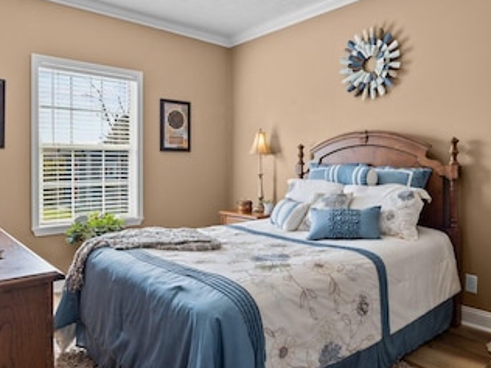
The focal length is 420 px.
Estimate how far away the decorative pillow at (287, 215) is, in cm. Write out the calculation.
Endpoints: (299, 201), (284, 231)
True span ≈ 26.2 cm
Apparent span = sqrt((299 - 284)^2 + (231 - 201)^2) = 34 px
Distance = focal length * true span / apparent span = 420 * 26.2 / 34 = 323.6 cm
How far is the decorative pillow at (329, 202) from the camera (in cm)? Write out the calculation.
Endpoints: (298, 227), (352, 196)
True span ≈ 45.2 cm
Apparent span = sqrt((352 - 298)^2 + (227 - 196)^2) = 62 px
Distance = focal length * true span / apparent span = 420 * 45.2 / 62 = 306.2 cm
